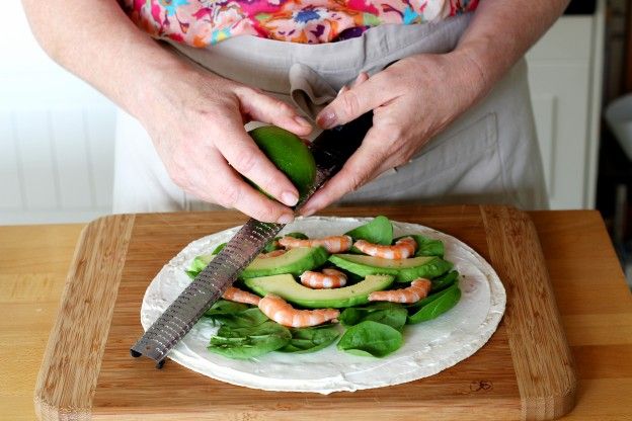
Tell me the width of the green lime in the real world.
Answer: about 1.8 in
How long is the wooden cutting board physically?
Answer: about 14.1 in
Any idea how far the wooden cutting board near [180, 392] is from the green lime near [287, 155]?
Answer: about 7.4 in
